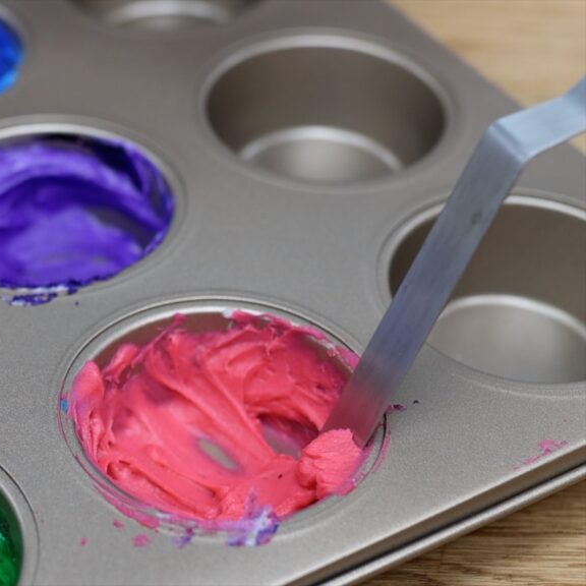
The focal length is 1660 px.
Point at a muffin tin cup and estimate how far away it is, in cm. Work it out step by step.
Pixel: (198, 323)
Edge pixels: (73, 360), (383, 460)
Size in the image = sqrt((383 - 73)^2 + (460 - 360)^2) = 326 px
Actual size: about 6.8 cm
Distance from the camera = focal length * actual size / size in the image = 1660 * 6.8 / 326 = 34.6 cm
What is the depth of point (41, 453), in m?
0.326
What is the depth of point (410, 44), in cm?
43.1
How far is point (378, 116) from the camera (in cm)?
44.5
